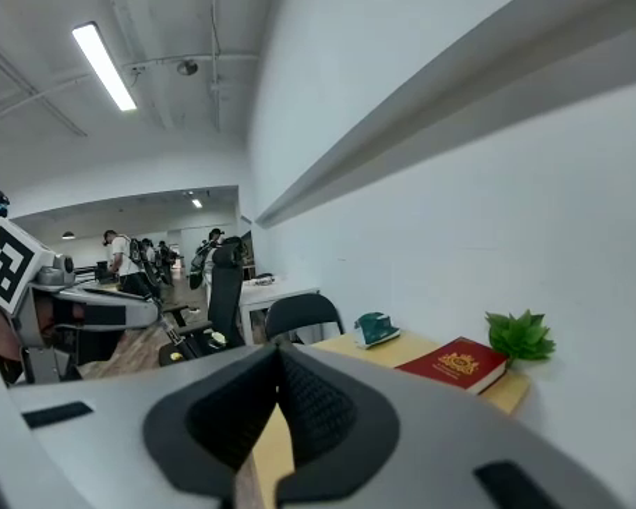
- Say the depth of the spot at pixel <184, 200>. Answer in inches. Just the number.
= 152.0
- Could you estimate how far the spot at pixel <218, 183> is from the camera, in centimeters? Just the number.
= 293.4
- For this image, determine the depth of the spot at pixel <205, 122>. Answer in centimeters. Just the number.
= 280.7
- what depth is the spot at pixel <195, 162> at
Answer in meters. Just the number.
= 2.779
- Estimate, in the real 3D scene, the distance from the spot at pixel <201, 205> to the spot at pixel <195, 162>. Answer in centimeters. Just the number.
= 144.5
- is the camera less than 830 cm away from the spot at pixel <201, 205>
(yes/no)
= Yes
